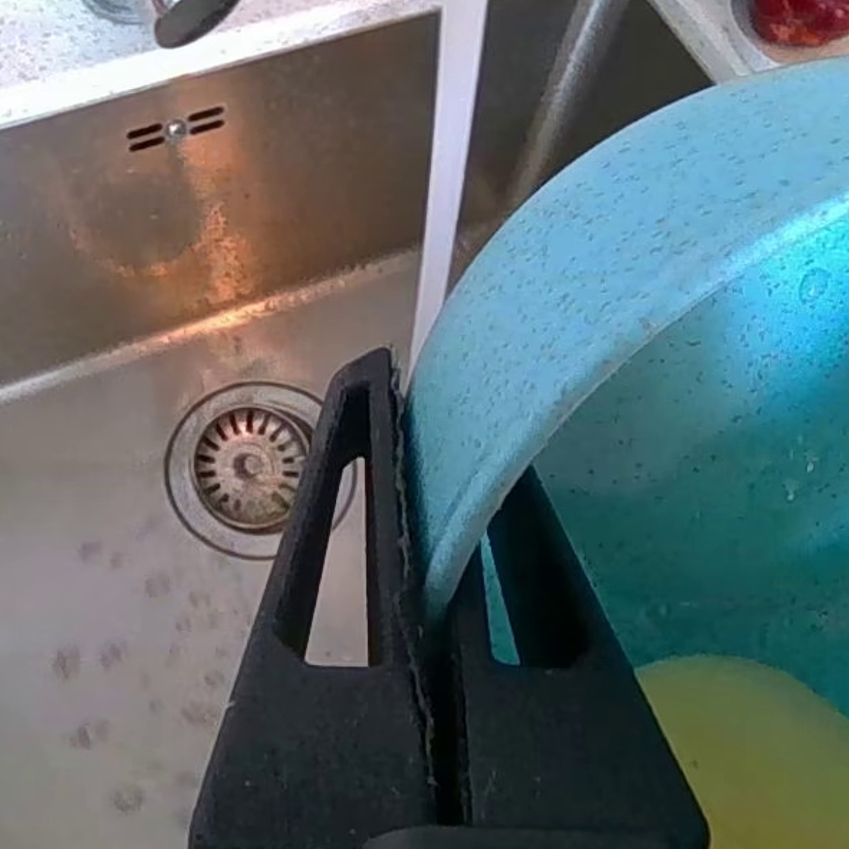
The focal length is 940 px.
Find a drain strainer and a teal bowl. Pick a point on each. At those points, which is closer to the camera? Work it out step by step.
Drain strainer: pixel (236, 460), depth ≈ 59.9 cm
Teal bowl: pixel (831, 333), depth ≈ 15.7 cm
Compare the depths: 15.7 < 59.9
Closer to the camera: teal bowl
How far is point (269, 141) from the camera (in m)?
0.51
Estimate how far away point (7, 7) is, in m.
0.45
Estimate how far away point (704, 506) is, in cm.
17.6
